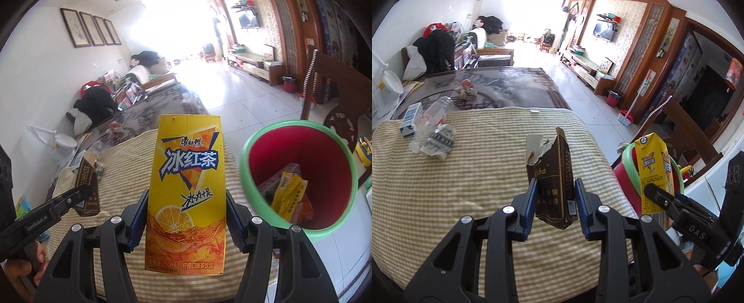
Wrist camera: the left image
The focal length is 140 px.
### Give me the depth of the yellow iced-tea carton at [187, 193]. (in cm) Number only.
9.8

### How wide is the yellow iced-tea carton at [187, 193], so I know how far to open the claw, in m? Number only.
0.055

